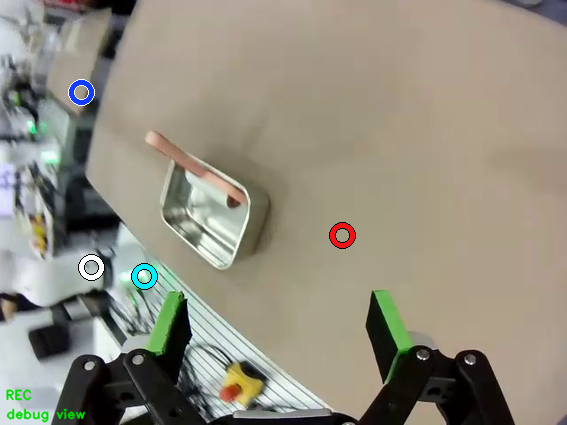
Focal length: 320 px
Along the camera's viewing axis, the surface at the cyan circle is 34.5 inches out.
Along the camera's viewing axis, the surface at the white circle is 29.7 inches out.
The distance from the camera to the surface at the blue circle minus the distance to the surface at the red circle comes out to 37.4 inches.
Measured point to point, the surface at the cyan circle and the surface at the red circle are 27.5 inches apart.
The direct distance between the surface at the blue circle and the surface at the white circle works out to 44.1 inches.
